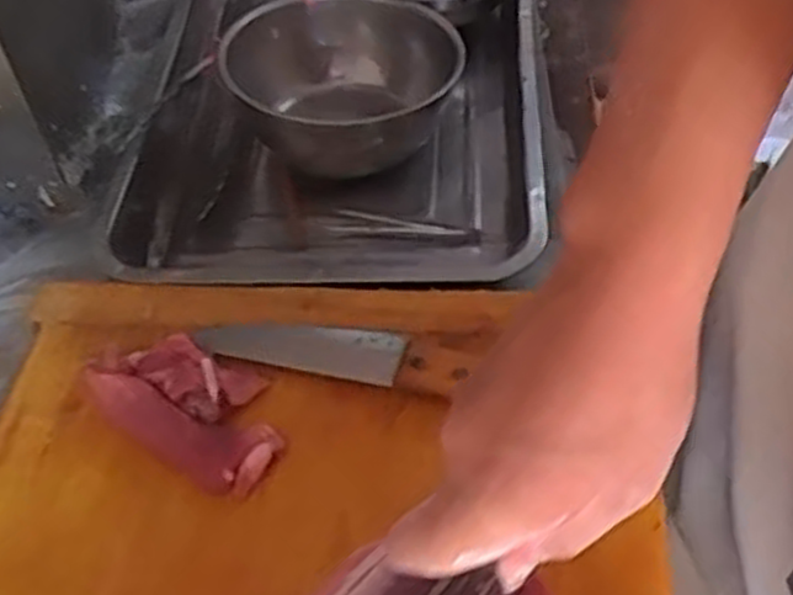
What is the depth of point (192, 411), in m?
0.480
